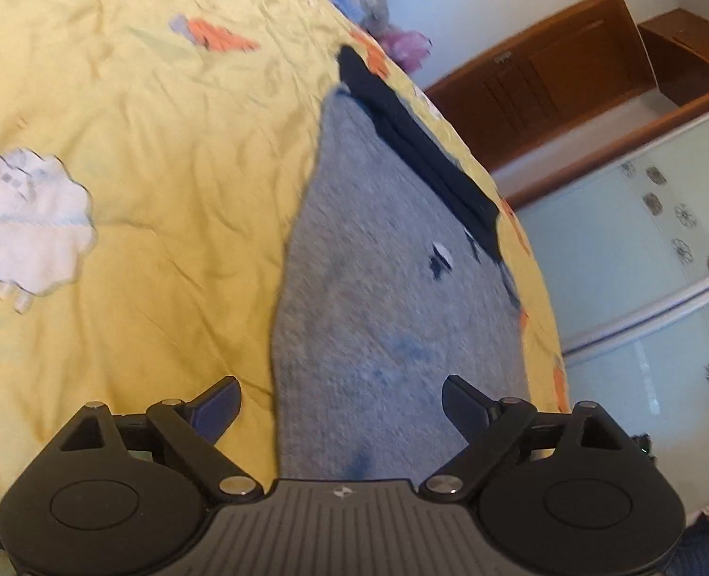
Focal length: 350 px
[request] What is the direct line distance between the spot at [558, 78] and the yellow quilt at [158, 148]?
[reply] 2.782 metres.
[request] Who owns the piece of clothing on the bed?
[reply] The photo doesn't show who owns it, so I can't tell.
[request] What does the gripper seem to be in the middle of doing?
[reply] It seems to be handling or folding a garment laid out on a bed, though the exact step isn't clear.
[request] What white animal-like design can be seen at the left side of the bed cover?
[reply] There is a fluffy white shape that looks like a sheep.
